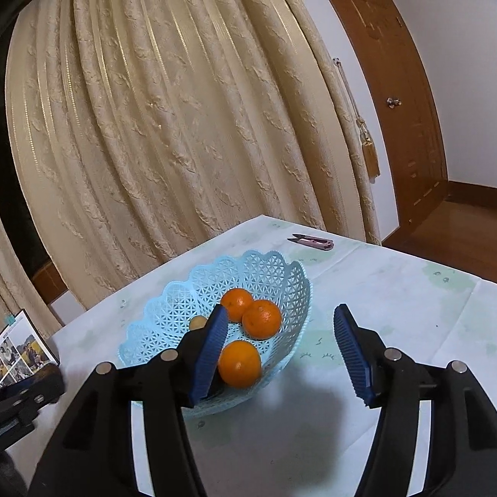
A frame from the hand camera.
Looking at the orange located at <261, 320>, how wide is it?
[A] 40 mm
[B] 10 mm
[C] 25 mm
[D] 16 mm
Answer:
A
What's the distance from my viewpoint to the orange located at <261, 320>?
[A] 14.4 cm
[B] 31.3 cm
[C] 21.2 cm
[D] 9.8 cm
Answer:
C
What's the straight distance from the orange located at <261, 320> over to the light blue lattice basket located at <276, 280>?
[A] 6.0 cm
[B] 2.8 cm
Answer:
A
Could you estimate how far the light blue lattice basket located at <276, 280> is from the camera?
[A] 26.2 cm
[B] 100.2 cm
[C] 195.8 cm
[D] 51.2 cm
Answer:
A
